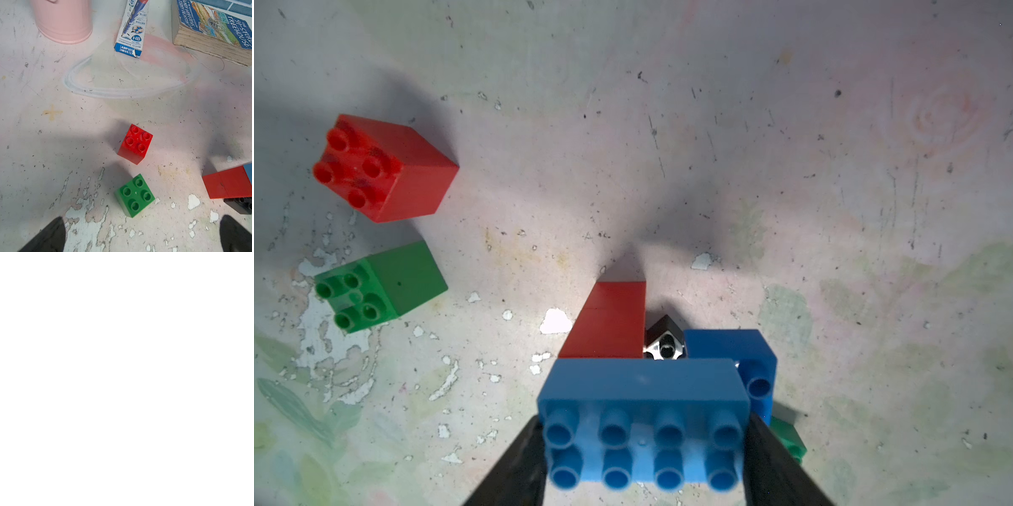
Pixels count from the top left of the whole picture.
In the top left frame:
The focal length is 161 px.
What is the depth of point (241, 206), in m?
0.23
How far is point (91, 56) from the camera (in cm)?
28.0
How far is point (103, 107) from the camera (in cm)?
25.0
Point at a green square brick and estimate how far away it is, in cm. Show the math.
Position in the image: (134, 195)
Edge pixels: (122, 206), (148, 187)
Size in pixels = √((148 − 122)² + (206 − 187)²) = 32 px
Physical size ≈ 3.4 cm
Distance = focal length × physical size / size in pixels = 161 × 3.4 / 32 = 17.1 cm
